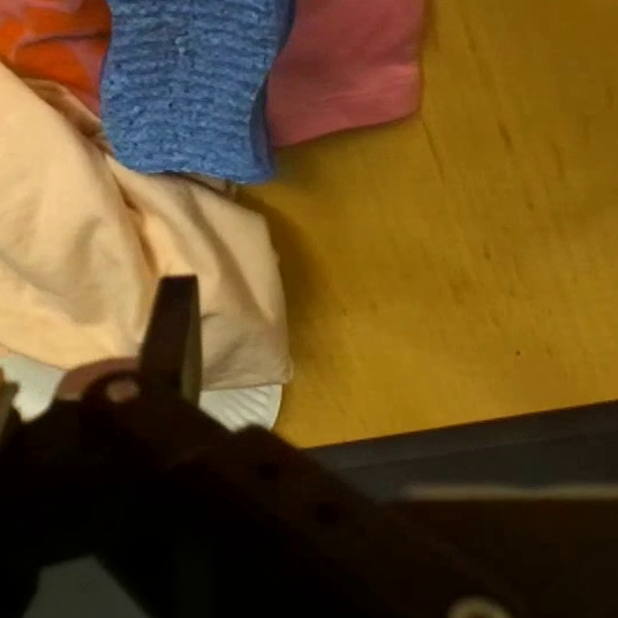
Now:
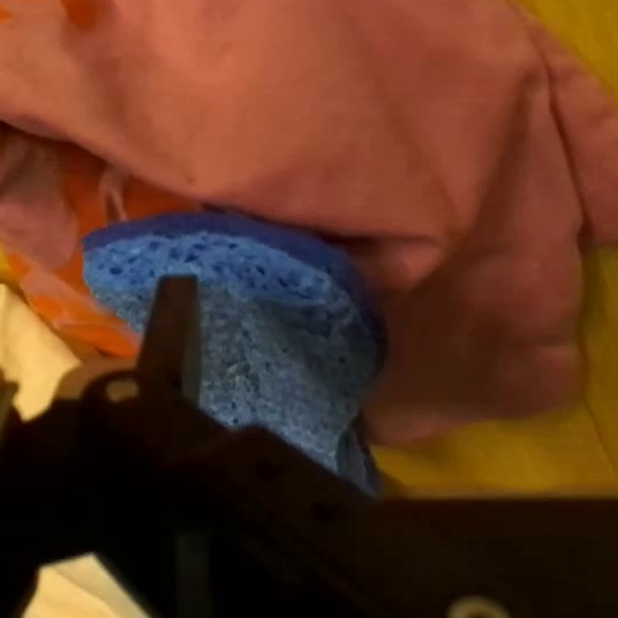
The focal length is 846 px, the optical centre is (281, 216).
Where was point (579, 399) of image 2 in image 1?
[419, 114]
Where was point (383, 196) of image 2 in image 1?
out of view
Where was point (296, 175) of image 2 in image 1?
out of view
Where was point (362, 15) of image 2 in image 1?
out of view
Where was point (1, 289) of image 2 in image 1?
out of view
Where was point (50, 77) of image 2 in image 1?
out of view
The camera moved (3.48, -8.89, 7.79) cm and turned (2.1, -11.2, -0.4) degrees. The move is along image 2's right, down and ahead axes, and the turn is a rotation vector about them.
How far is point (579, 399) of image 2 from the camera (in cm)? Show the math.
Same point in image 1: (419, 114)
Lens distortion: small
With the camera's turn undone = (419, 114) rotated by (-2.1, 11.2, 0.4) degrees = (596, 142)
Shift in y = 142 − 399 = -257 px
Pixels from centre = 142 − 216 = -74 px
Depth = (focal length × move down − pixels from centre × move ahead) ÷ shift = (846 × (-8.89) − (-74) × 7.79) ÷ (-257) = (-7520.94 − (-576.46)) ÷ (-257) = -6944.48 ÷ (-257) = 27.0 cm
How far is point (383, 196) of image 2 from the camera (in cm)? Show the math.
Same point in image 1: out of view, so can't triangulate
Depth ≈ 19.5 cm
